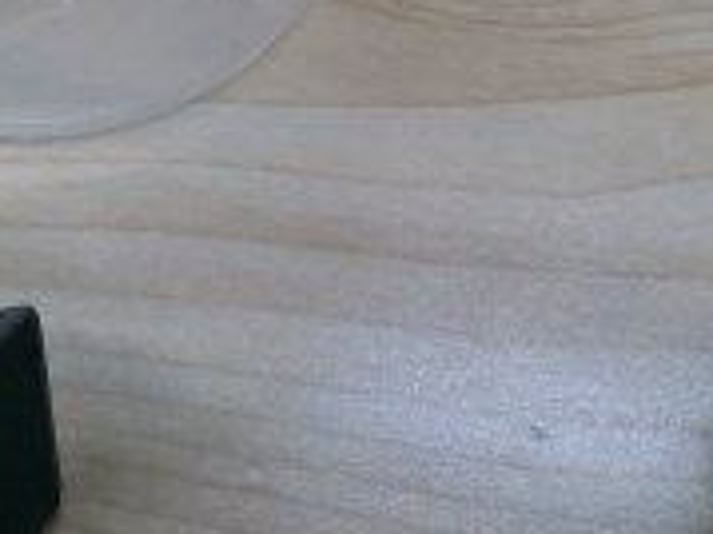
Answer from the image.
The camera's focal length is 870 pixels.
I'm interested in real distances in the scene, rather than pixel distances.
What distance is there between point x=392, y=241 and point x=37, y=472?
They're about 5.3 cm apart.

How far does point x=300, y=261 lie from the point of view of this shot?
Roughly 11.4 cm.

What is the distance between the camera and point x=460, y=496?
I'd estimate 9.9 cm.

Of the two, point x=37, y=472 and point x=392, y=241, which one is farther back?
Point x=392, y=241 is farther.

